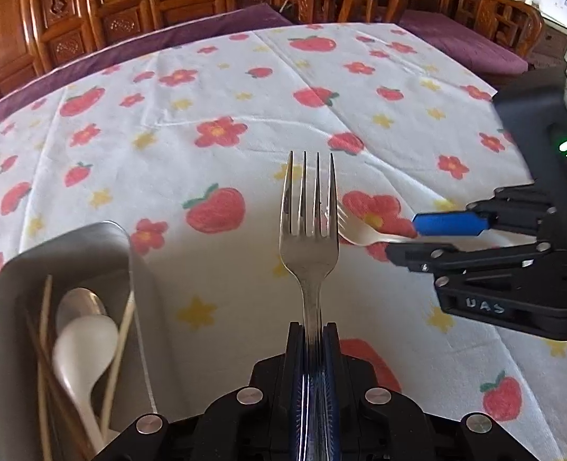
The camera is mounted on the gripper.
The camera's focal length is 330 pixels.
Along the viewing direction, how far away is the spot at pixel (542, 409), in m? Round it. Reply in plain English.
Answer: The distance from the camera to the spot at pixel (542, 409) is 0.15 m.
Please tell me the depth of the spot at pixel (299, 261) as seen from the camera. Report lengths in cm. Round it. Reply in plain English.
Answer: The spot at pixel (299, 261) lies at roughly 15 cm from the camera.
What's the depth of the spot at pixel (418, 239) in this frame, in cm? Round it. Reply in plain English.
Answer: Relative to the camera, the spot at pixel (418, 239) sits at a depth of 24 cm.
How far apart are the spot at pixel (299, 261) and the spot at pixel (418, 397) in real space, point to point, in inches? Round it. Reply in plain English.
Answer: distance from the spot at pixel (299, 261) to the spot at pixel (418, 397) is roughly 5 in
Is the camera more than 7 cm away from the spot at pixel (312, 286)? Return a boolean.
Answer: true
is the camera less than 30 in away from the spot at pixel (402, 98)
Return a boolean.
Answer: true
